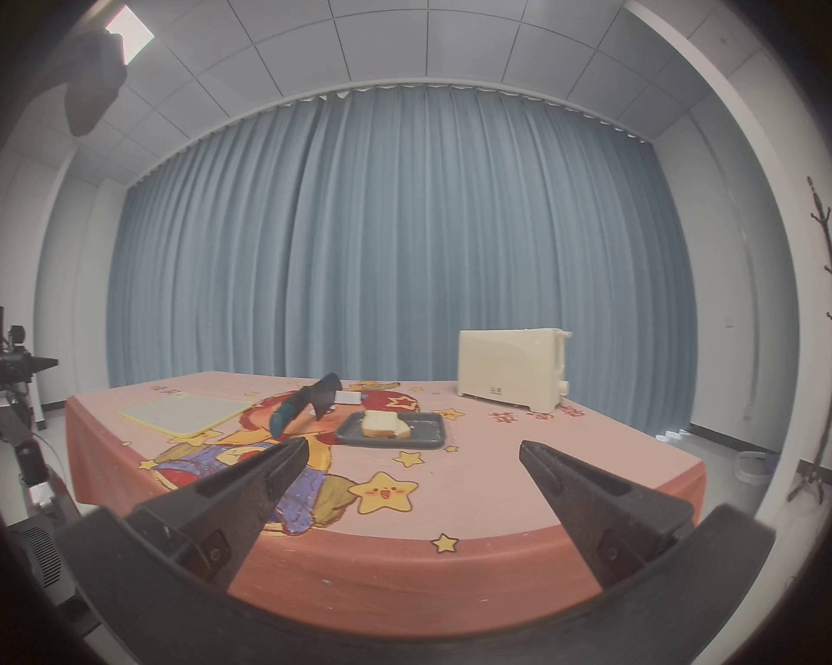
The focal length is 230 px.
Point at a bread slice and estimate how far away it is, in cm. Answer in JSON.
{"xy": [379, 423], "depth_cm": 30.2}
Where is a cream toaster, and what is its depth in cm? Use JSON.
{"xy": [504, 366], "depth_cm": 43.4}
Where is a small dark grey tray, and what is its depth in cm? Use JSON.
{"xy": [426, 426], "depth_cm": 34.7}
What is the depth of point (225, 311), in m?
1.254
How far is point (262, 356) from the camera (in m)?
1.203
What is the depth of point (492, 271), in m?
1.185
